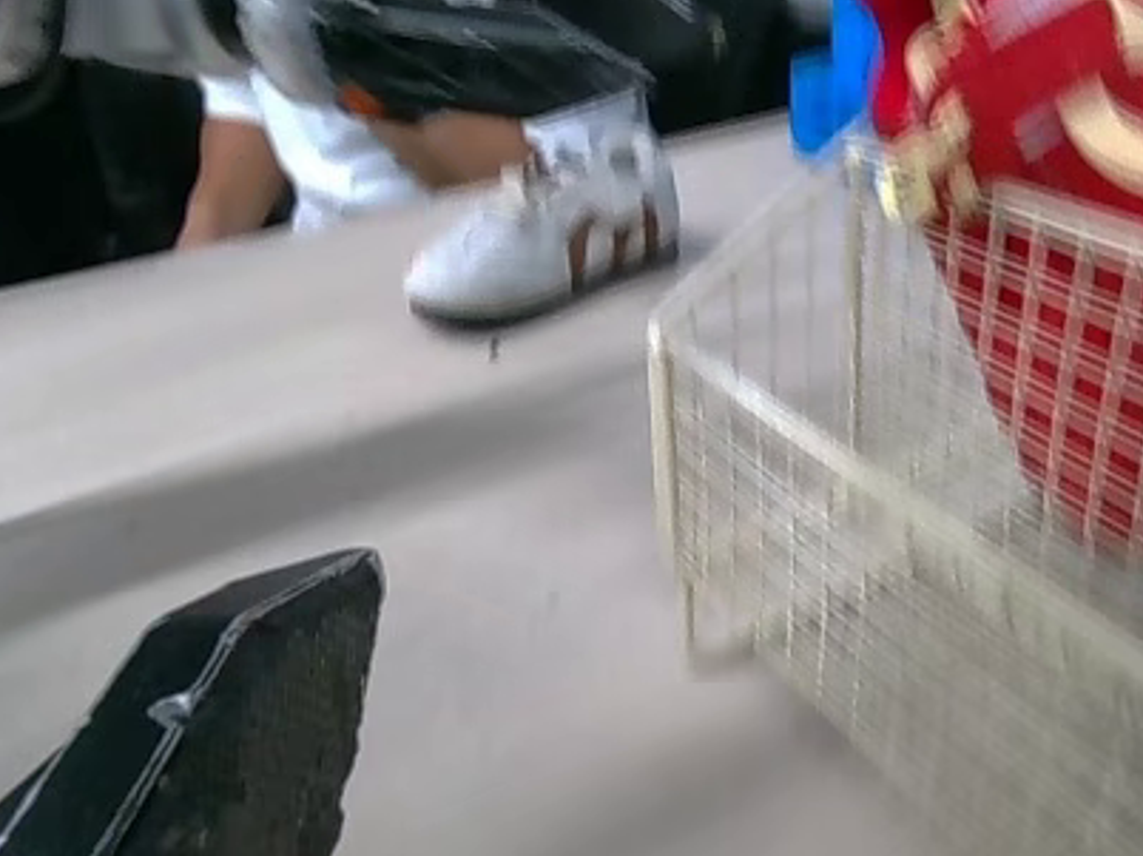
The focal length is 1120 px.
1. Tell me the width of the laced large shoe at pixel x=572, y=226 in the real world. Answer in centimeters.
approx. 6.6 cm
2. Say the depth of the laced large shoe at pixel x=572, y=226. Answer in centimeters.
approx. 53.9 cm
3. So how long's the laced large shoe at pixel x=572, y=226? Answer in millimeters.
approx. 143 mm
